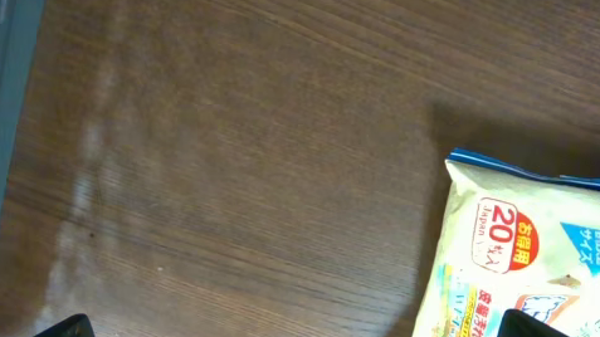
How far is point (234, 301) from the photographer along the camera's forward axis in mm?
277

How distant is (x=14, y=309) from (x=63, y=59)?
7.19 inches

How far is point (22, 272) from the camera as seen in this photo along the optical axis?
28.2cm

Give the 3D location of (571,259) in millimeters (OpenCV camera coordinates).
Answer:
(142, 48, 210)

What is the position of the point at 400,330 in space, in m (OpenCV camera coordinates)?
(0.069, 0.111, 0.273)

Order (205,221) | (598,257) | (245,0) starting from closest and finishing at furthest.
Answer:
1. (598,257)
2. (245,0)
3. (205,221)

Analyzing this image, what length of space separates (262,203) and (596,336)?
206mm

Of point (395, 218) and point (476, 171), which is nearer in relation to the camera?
point (476, 171)

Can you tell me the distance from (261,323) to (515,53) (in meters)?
0.24

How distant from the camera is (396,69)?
0.25m

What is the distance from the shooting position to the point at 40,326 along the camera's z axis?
28.8cm

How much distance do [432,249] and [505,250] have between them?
0.175 ft

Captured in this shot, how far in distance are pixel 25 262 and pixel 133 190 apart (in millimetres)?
98

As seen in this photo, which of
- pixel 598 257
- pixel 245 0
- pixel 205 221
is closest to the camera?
pixel 598 257

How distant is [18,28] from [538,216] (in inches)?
12.18

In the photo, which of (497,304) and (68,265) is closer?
(497,304)

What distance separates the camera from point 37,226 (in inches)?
10.87

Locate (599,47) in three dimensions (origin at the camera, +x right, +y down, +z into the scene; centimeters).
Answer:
(17.3, -7.0, 23.8)

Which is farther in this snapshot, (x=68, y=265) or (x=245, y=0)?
(x=68, y=265)

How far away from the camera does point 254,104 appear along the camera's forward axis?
255mm

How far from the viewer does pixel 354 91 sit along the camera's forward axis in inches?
9.86

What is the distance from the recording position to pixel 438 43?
243mm

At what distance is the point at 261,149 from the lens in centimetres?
25.9
